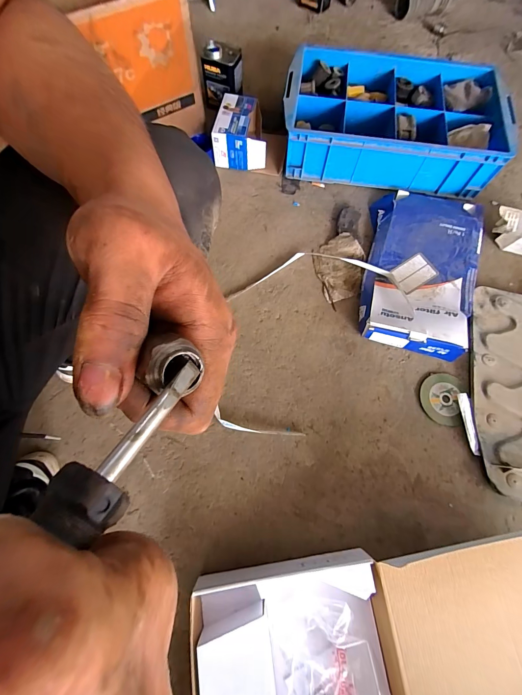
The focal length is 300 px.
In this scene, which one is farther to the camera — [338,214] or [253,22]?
[253,22]

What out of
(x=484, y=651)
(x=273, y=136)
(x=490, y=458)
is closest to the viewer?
(x=484, y=651)

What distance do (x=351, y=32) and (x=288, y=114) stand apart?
2.055 ft

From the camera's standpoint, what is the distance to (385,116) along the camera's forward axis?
72.6cm

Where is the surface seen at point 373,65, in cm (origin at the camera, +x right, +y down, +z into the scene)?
(28.8, -72.1, 76.2)

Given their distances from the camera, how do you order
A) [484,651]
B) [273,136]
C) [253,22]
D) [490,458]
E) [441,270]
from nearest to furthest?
[484,651], [490,458], [441,270], [273,136], [253,22]

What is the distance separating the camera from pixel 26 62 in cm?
18.1

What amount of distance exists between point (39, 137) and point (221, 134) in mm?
642

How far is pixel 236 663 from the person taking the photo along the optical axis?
420mm

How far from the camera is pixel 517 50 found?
96.5 centimetres

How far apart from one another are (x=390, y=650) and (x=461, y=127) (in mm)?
1049

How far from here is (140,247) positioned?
0.10 m

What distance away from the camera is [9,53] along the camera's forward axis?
0.18 meters

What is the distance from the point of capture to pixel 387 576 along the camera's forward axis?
45.3cm

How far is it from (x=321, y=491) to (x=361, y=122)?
0.85 meters

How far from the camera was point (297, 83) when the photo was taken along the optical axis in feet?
2.26

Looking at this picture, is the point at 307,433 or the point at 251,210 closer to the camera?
the point at 307,433

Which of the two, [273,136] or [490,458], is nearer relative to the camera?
[490,458]

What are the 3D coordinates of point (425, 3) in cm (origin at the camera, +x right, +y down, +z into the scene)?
(53.5, -111.9, 97.0)

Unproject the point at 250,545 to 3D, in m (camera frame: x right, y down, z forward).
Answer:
(-0.017, 0.343, 0.515)

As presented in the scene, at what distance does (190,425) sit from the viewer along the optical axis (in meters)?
0.12

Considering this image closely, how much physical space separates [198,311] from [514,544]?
65.1 centimetres

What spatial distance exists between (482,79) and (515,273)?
501 millimetres
